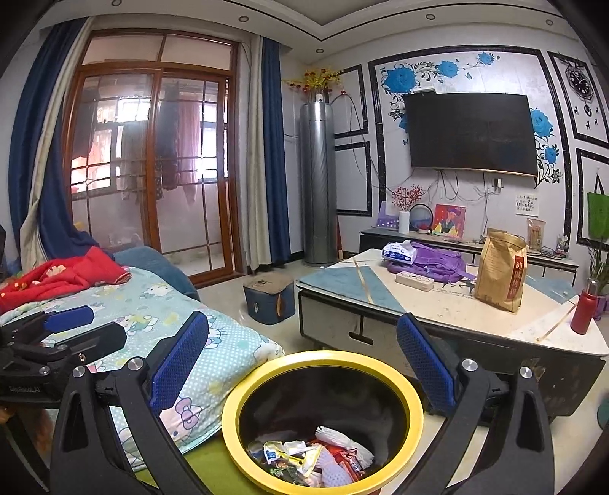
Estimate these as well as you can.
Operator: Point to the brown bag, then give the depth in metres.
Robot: (500, 270), 0.55 metres
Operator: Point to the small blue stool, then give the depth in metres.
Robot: (268, 297), 1.37 metres
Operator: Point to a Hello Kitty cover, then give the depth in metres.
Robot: (160, 304), 0.45 metres
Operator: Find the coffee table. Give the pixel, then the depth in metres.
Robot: (437, 308), 0.66 metres
